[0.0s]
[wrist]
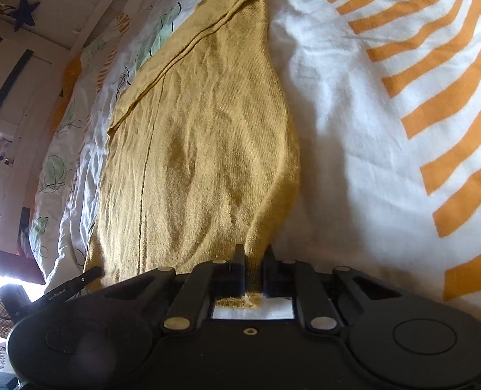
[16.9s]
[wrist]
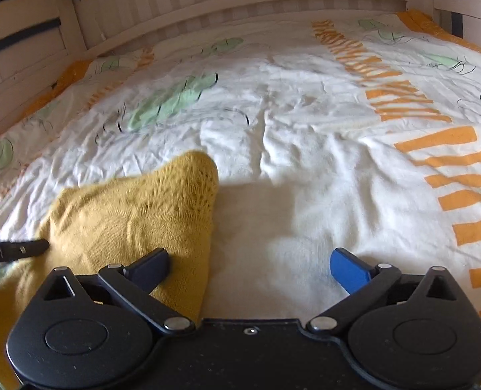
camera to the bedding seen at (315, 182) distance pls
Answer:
7.5 inches
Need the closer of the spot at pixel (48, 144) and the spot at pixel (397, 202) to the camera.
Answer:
the spot at pixel (397, 202)
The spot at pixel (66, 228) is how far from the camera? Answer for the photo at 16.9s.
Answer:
7.2 inches
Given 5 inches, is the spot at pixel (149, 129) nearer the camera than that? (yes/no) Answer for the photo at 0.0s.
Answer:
no
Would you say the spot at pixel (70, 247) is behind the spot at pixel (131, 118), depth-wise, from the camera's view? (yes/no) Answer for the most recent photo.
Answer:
no
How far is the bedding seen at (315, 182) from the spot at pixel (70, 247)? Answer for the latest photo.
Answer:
7.9 inches
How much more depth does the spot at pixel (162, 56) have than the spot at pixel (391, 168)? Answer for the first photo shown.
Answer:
10.4 inches
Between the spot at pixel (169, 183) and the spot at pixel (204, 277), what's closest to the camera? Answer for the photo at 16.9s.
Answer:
the spot at pixel (204, 277)
